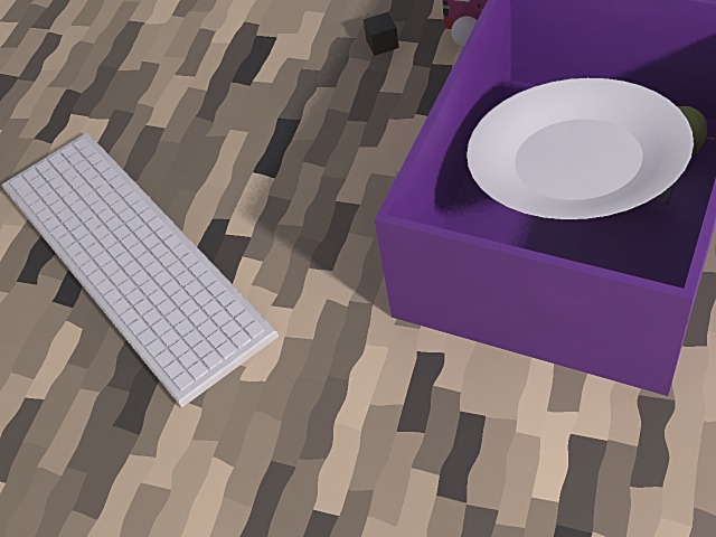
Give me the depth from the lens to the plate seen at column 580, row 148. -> approximately 41.2 inches
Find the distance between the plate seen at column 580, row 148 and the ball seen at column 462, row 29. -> approximately 13.0 inches
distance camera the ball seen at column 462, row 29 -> approximately 51.1 inches
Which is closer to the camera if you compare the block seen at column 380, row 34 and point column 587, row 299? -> point column 587, row 299
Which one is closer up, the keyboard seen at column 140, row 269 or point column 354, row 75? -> the keyboard seen at column 140, row 269
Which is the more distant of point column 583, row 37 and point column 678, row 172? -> point column 583, row 37
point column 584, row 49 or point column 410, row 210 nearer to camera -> point column 410, row 210
